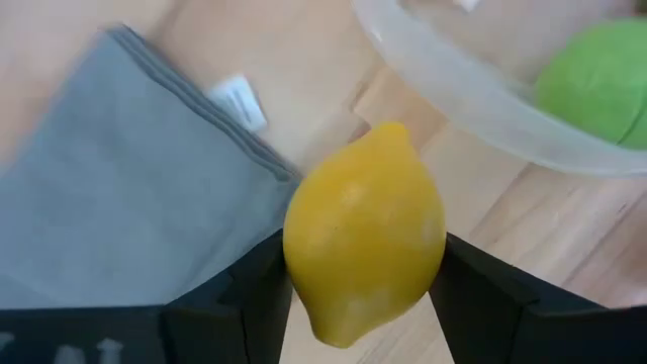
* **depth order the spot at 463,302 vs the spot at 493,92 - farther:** spot at 493,92
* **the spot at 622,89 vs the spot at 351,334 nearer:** spot at 351,334
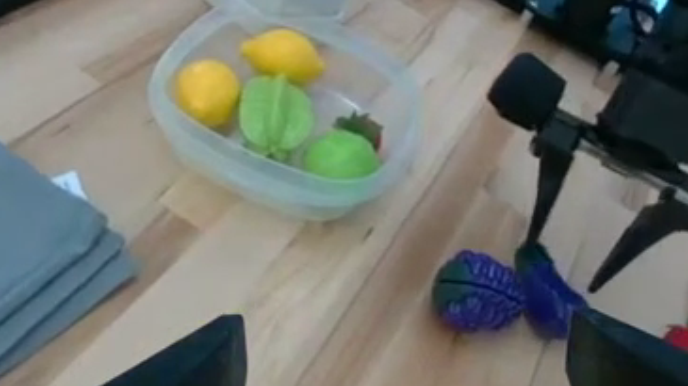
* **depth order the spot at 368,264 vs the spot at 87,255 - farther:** spot at 368,264
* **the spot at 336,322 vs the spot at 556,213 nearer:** spot at 336,322
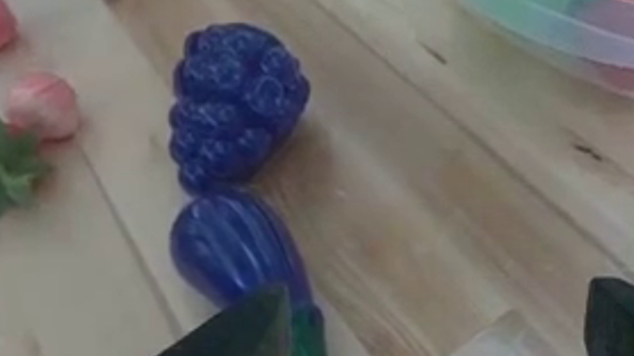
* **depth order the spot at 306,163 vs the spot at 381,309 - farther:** spot at 306,163
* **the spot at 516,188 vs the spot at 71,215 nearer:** spot at 516,188
